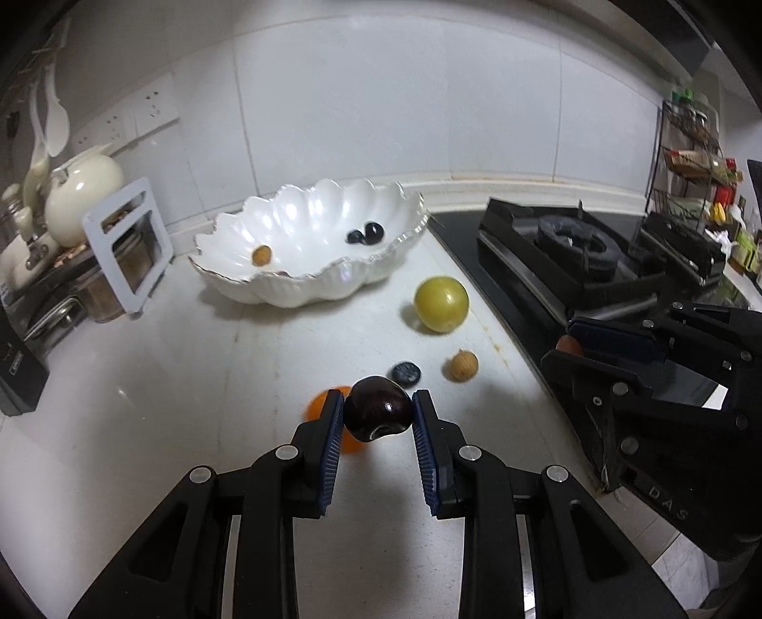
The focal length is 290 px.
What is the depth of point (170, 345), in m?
0.268
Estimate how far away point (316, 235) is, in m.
0.409
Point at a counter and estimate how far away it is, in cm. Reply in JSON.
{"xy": [167, 381], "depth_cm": 23.0}
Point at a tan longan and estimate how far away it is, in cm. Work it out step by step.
Position in the image: (463, 365)
Opposite edges: (451, 378), (475, 355)
Size in the image = sqrt((475 - 451)^2 + (378 - 355)^2) = 33 px
Physical size ≈ 2.5 cm
Distance from the camera = focal length * physical size / size in the image = 290 * 2.5 / 33 = 22.0 cm
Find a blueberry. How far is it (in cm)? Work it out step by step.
Position in the image: (406, 373)
Opposite edges: (394, 365), (418, 382)
Size in the image = sqrt((418 - 394)^2 + (382 - 365)^2) = 29 px
Physical size ≈ 2.2 cm
Distance from the camera = focal length * physical size / size in the image = 290 * 2.2 / 29 = 22.0 cm
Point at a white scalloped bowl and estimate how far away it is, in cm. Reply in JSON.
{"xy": [305, 286], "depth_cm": 23.5}
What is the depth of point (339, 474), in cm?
17.0
